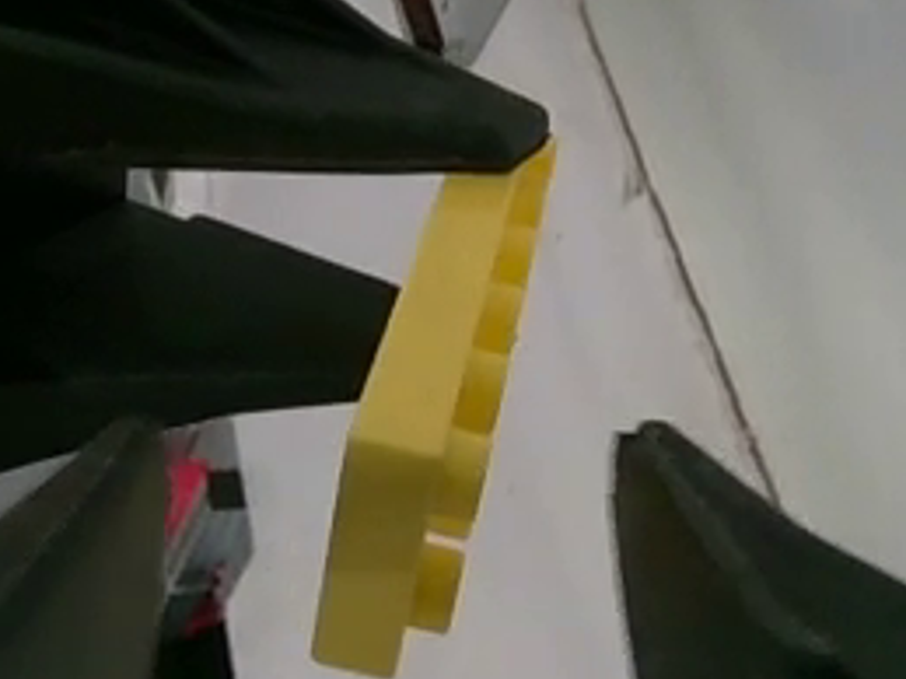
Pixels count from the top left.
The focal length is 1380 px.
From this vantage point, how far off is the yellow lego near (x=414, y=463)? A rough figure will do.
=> roughly 14 cm
